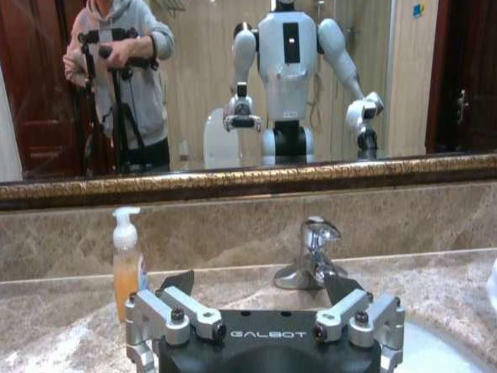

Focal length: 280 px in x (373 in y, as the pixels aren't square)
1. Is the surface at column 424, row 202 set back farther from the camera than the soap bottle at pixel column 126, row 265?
yes
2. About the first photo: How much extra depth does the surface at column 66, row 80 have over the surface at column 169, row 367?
roughly 57.8 inches
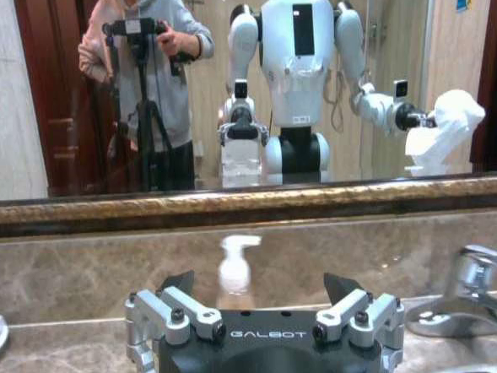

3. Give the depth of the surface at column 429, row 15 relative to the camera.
roughly 70.5 inches
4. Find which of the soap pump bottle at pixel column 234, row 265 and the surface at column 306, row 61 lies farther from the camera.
the surface at column 306, row 61
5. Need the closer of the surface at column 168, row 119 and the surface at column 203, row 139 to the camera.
the surface at column 168, row 119
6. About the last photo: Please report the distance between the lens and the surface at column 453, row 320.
roughly 15.0 inches
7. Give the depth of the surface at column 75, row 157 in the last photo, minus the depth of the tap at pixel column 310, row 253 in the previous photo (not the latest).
41.9 inches
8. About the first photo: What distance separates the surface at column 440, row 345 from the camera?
roughly 15.9 inches
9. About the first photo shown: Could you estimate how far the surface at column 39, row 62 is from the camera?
roughly 60.7 inches
